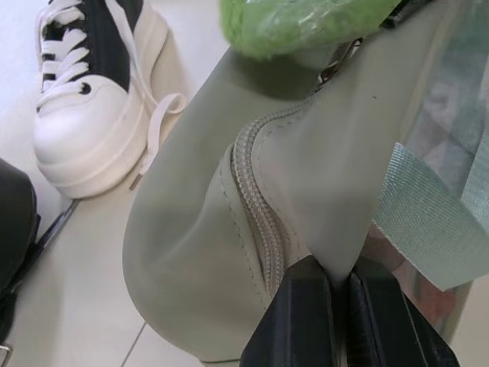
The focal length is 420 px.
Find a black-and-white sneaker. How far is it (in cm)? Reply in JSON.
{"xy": [90, 92], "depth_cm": 33.6}
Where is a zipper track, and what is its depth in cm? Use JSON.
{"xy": [257, 211], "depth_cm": 10.2}
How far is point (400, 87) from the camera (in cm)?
9.6
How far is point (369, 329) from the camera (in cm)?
6.7
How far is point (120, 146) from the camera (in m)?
0.347
